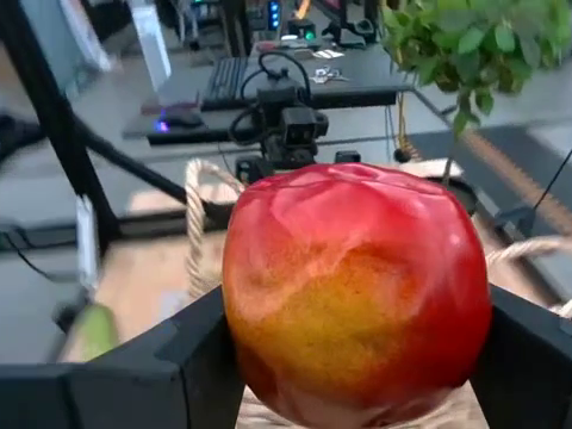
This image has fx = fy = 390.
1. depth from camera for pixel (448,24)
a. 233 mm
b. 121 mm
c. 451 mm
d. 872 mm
c
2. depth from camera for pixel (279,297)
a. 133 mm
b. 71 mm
b
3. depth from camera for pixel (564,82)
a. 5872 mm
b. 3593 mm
b
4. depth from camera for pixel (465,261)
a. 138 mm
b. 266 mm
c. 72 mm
c
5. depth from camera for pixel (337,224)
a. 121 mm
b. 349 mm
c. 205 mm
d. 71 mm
d
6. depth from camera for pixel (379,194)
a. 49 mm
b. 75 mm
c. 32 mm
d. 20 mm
b
